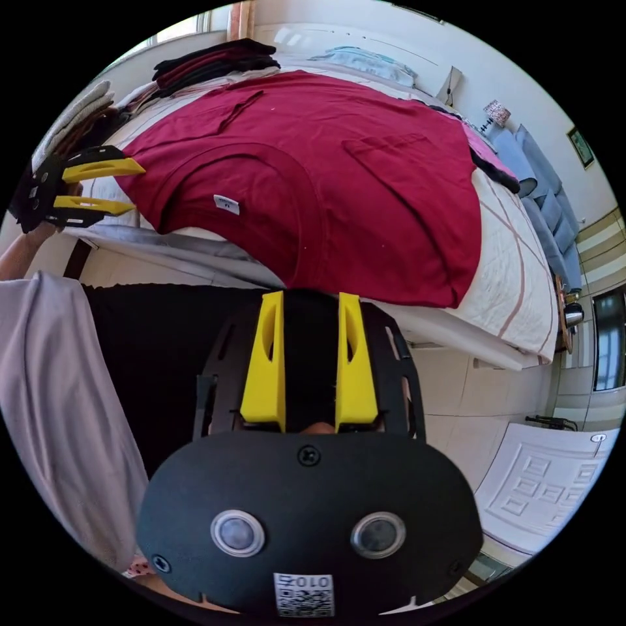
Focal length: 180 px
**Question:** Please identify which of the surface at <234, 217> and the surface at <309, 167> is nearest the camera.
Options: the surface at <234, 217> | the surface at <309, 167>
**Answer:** the surface at <309, 167>

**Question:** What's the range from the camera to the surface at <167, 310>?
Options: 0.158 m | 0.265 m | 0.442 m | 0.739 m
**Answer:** 0.158 m

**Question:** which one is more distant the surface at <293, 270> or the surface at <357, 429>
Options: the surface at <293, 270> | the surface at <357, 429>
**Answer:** the surface at <293, 270>

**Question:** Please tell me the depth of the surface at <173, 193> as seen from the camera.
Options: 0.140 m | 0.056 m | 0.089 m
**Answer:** 0.140 m

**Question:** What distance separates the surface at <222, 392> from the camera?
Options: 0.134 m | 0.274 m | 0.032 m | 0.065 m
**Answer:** 0.065 m

